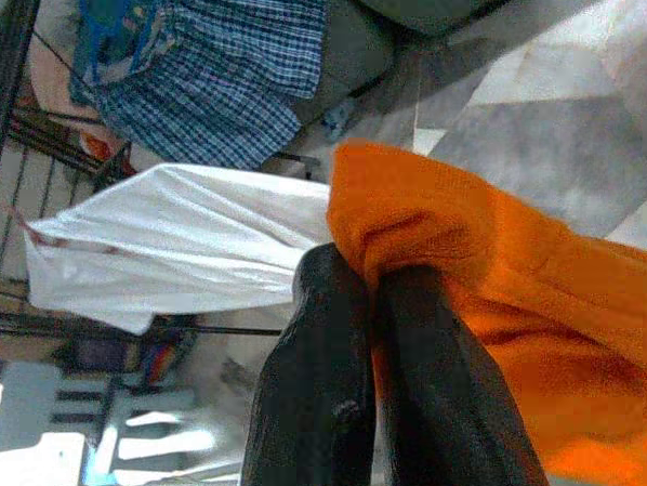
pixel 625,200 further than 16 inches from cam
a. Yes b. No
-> a. Yes
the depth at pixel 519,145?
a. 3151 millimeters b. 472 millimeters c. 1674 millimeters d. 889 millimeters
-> d. 889 millimeters
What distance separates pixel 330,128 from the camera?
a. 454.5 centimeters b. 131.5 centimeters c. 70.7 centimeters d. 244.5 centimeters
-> b. 131.5 centimeters
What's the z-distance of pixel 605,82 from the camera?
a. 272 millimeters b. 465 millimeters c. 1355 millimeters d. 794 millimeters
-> d. 794 millimeters
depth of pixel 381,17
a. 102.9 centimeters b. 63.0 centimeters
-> a. 102.9 centimeters
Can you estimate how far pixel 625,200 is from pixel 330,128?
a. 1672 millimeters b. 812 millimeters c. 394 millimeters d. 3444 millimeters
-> b. 812 millimeters
